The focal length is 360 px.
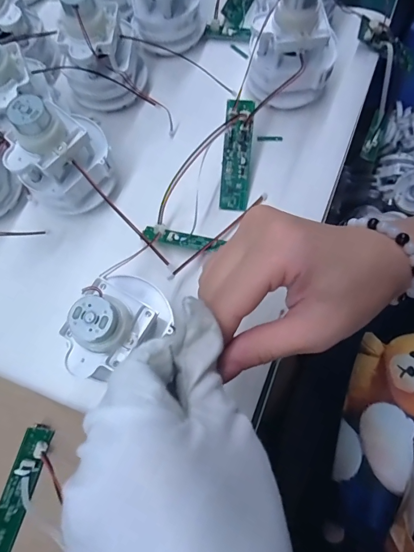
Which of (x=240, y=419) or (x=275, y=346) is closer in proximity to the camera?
(x=240, y=419)

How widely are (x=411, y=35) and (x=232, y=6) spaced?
1.310 feet

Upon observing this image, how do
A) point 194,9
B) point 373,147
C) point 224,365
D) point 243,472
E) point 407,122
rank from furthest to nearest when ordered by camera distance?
1. point 407,122
2. point 373,147
3. point 194,9
4. point 224,365
5. point 243,472

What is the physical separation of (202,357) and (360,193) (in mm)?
590

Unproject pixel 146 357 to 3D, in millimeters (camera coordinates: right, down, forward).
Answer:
(-22, 30, 128)

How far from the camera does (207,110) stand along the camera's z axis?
313mm

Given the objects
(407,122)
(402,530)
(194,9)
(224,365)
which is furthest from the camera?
(407,122)

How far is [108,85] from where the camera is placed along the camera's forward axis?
293 millimetres

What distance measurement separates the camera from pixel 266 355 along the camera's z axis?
0.158 meters

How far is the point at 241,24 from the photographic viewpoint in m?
0.344

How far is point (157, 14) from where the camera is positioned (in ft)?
1.002

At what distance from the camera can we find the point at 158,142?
31.3cm

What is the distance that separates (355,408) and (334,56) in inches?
11.76

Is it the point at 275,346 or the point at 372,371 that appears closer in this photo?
the point at 275,346

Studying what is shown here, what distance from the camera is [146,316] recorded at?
21.4 cm

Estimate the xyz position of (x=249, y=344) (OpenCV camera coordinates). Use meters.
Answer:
(0.019, 0.031, 0.159)

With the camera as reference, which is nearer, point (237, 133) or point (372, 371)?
point (237, 133)

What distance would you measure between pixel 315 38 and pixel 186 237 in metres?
0.173

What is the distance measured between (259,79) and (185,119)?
0.069 metres

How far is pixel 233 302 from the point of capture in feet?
0.488

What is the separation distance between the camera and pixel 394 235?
6.89 inches

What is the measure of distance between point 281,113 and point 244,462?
28.6 cm

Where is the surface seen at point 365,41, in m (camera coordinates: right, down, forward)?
(0.142, -0.210, 0.323)
